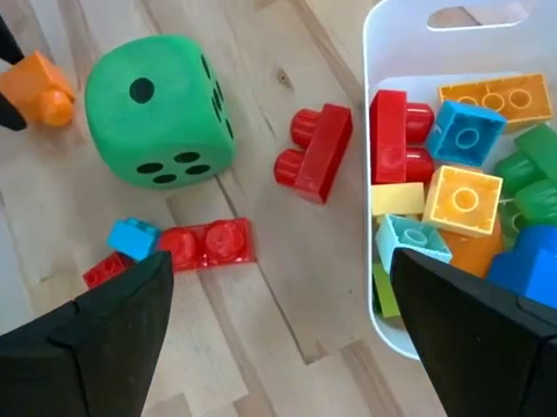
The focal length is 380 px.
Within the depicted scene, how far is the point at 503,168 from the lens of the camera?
25.0 cm

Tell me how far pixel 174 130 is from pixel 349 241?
14.1 centimetres

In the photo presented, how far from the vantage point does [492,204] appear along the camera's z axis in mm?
212

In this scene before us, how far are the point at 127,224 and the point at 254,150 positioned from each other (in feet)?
0.36

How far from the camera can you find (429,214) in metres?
0.21

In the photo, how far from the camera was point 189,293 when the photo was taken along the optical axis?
0.28 meters

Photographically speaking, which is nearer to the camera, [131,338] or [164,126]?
[131,338]

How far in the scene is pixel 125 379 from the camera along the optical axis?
0.239 feet

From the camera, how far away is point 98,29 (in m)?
0.33

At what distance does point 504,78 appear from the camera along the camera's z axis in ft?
0.85

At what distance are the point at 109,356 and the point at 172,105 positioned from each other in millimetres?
181

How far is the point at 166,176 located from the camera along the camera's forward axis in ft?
0.86

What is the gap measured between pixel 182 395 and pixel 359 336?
13.0 centimetres

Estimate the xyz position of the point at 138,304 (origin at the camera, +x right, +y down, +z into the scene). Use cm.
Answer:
(-3.0, 2.0, 7.8)

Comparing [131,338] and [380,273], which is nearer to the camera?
[131,338]

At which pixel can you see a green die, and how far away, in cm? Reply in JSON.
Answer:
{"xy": [156, 110], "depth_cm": 22.1}

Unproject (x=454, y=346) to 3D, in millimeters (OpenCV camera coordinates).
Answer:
(37, 29, 82)

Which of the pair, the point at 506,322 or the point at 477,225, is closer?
the point at 506,322
